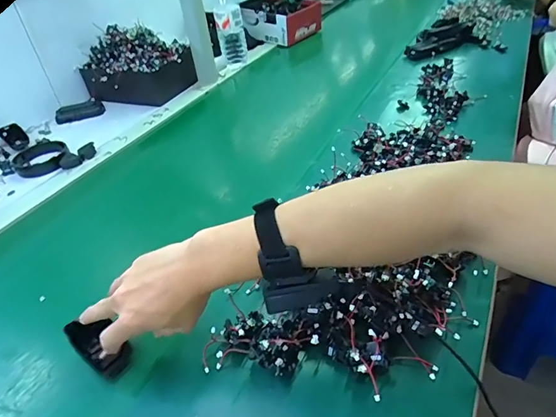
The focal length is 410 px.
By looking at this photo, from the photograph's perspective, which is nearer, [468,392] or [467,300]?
[468,392]

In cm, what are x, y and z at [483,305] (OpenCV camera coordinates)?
(24.0, 11.3, 47.1)

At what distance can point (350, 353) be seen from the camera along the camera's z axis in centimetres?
40.0

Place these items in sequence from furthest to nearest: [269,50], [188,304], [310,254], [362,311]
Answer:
[269,50]
[362,311]
[188,304]
[310,254]

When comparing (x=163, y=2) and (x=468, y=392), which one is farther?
(x=163, y=2)

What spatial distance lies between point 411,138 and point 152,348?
49.0 cm

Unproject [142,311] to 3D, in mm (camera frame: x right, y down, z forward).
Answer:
(-120, 91, 370)

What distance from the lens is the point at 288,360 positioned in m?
0.42

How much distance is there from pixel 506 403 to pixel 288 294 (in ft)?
3.31

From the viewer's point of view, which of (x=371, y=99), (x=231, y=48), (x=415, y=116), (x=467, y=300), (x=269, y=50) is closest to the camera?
(x=467, y=300)

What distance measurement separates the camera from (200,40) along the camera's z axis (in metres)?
1.01

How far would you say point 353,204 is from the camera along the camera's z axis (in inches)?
12.28

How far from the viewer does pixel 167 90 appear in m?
0.98

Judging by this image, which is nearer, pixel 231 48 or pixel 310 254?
pixel 310 254

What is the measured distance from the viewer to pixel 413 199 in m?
0.30

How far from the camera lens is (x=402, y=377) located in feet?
1.33

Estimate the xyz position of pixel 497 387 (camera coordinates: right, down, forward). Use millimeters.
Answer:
(601, 489, 1108)

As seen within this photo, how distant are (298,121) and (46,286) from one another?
645 mm

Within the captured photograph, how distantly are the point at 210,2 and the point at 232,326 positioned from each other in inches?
37.12

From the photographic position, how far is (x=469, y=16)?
55.49 inches

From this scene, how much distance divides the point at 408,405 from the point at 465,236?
195 millimetres

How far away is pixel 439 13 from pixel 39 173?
4.827 ft

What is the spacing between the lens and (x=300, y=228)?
324mm
